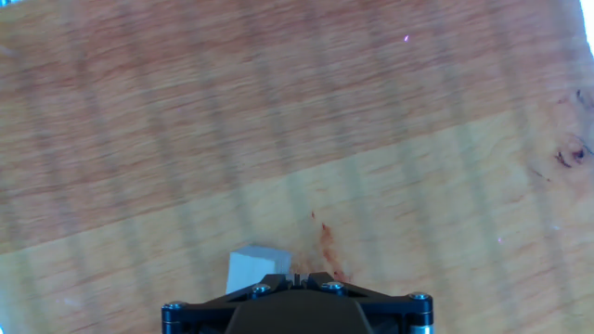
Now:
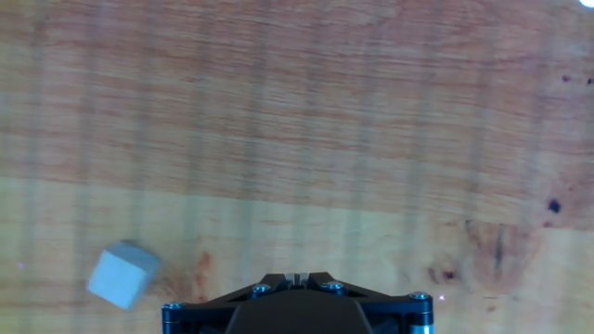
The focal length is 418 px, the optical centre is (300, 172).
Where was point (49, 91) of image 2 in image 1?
[114, 124]
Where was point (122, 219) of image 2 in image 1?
[232, 223]
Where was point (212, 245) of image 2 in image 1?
[329, 215]
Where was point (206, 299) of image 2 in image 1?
[343, 271]
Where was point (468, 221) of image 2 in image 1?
[578, 91]
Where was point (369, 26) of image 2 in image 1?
out of view
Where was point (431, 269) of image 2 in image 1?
[559, 155]
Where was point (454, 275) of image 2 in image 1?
[583, 152]
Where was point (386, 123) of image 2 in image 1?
[459, 25]
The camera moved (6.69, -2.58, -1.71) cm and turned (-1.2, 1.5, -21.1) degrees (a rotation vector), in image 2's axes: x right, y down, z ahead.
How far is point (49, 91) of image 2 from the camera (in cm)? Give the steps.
In image 1: (114, 124)
Lens distortion: small
Without the rotation = (114, 124) rotated by (1.2, -1.5, 21.1) degrees = (132, 48)
Parallax in x = 132 − 49 = 83 px
Pixels from centre = 132 − 300 = -168 px
Depth = (focal length × move right − pixels from centre × move ahead) ÷ parallax = (418 × 6.69 − (-168) × (-1.71)) ÷ 83 = (2796.42 − 287.28) ÷ 83 = 2509.14 ÷ 83 = 30.2 cm
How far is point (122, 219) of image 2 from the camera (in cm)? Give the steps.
In image 1: (232, 223)
Lens distortion: small
Without the rotation = (232, 223) rotated by (1.2, -1.5, 21.1) degrees = (209, 185)
Parallax in x = 209 − 122 = 87 px
Pixels from centre = 209 − 300 = -91 px
Depth = (focal length × move right − pixels from centre × move ahead) ÷ parallax = (418 × 6.69 − (-91) × (-1.71)) ÷ 87 = (2796.42 − 155.61) ÷ 87 = 2640.81 ÷ 87 = 30.4 cm
